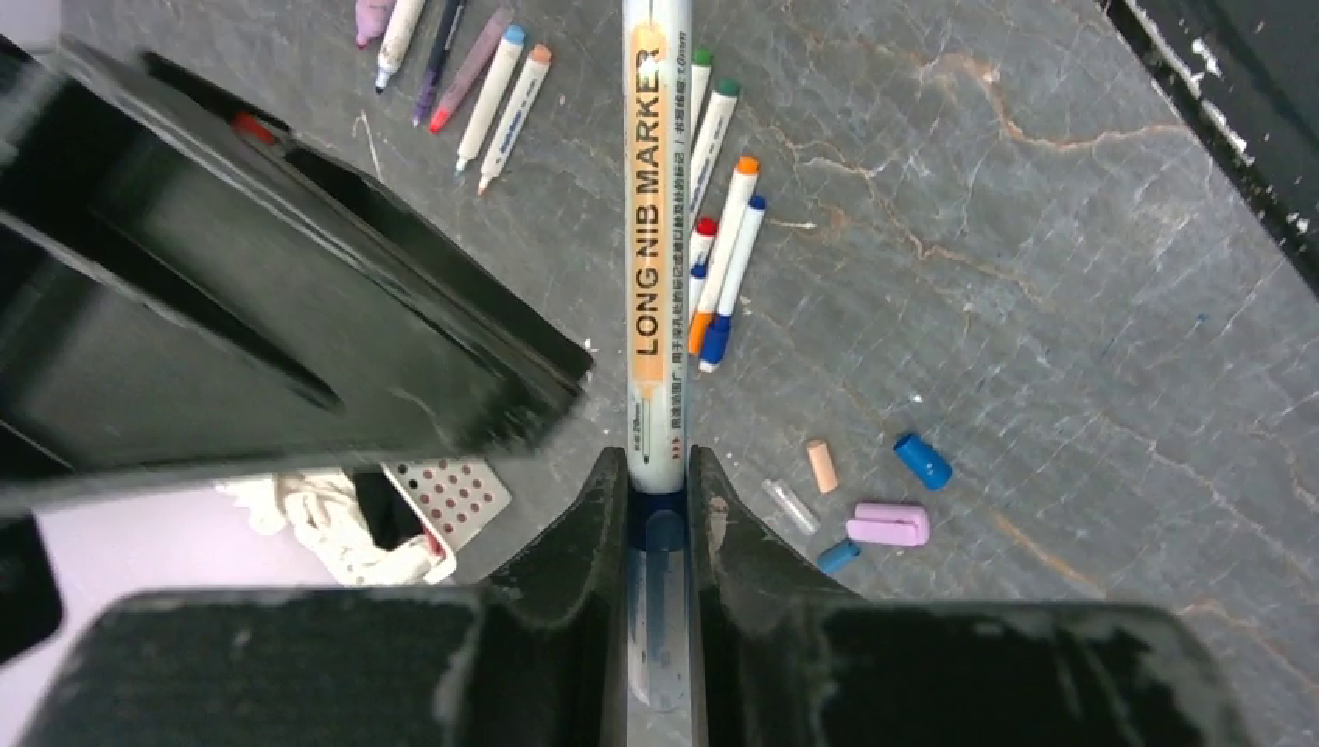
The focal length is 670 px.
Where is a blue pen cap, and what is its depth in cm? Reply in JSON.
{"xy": [720, 327], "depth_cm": 40.1}
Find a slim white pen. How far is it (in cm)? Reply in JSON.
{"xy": [537, 61], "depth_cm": 39.1}
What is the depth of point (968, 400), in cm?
35.1
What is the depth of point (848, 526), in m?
0.401
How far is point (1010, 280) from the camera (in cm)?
31.8
